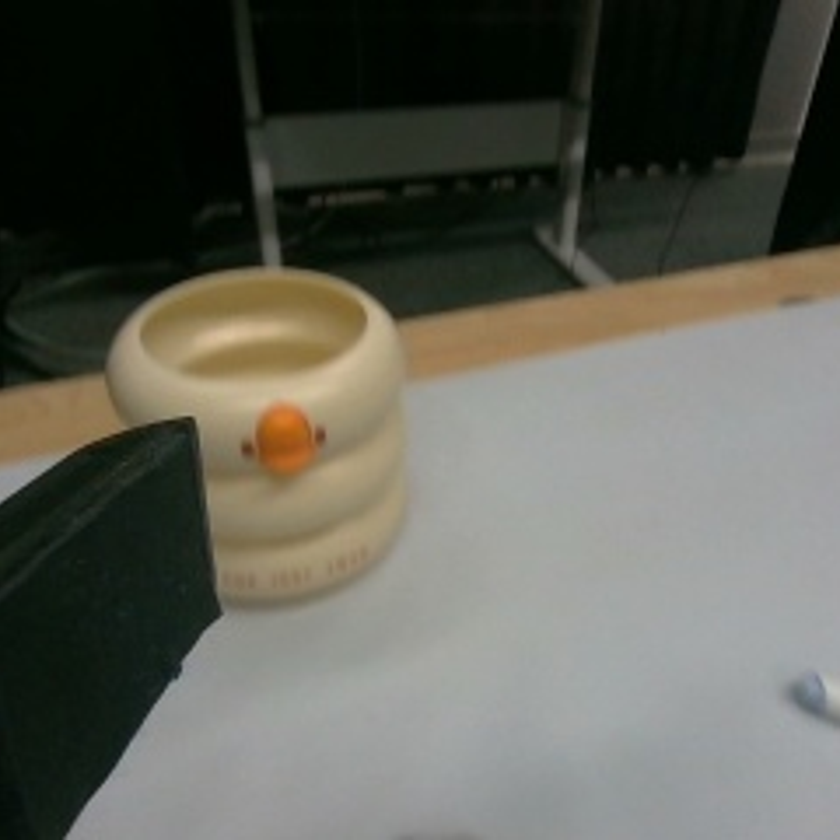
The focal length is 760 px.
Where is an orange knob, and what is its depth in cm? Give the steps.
Position in the image: (285, 442)
Edges: (270, 412), (299, 471)
Size in the image = √((299 - 270)² + (471 - 412)²) = 66 px
True size ≈ 2.1 cm
Distance from the camera = focal length × true size / size in the image = 760 × 2.1 / 66 = 24.2 cm
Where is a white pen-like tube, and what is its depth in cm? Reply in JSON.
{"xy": [838, 701], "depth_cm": 26.5}
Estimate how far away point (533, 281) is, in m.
1.906
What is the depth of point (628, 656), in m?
0.287
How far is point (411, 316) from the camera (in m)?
1.734
